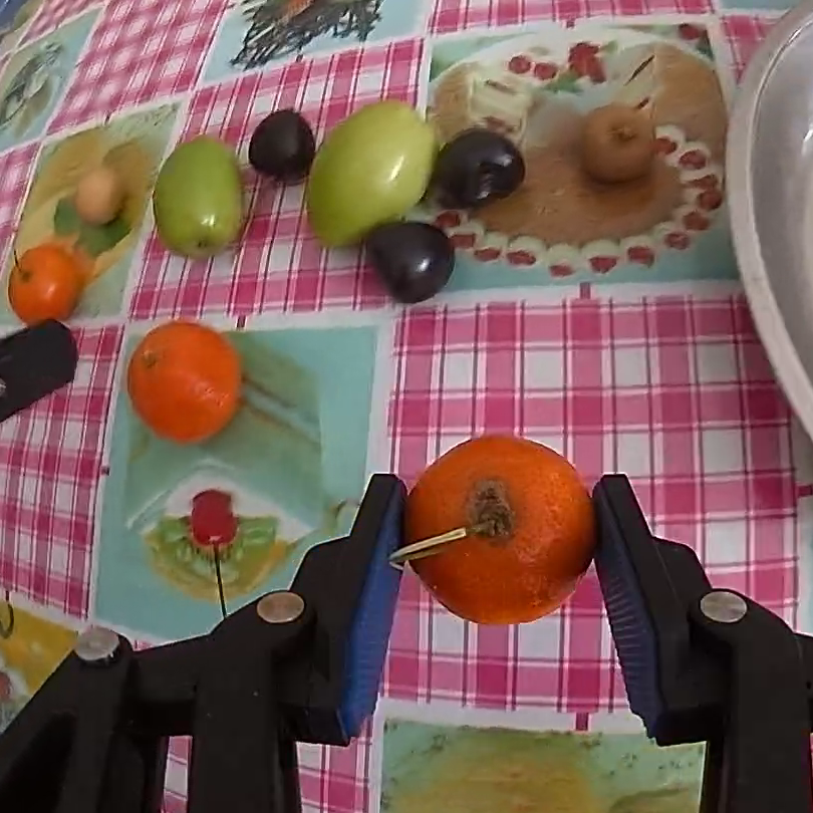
1. If a sensor reports each object's distance from the lens in meters, which reading would be higher, the green fruit at (x=370, y=172) or the larger orange at (x=521, y=503)?
The green fruit
2. Copying the photo's arrangement of the green fruit at (x=370, y=172) and the larger orange at (x=521, y=503) onto a shelf, which side would the larger orange at (x=521, y=503) occupy, right or left?
Right
3. To slide the larger orange at (x=521, y=503) away from the green fruit at (x=370, y=172), which way do I push it, right or left, from the camera's view?
Right
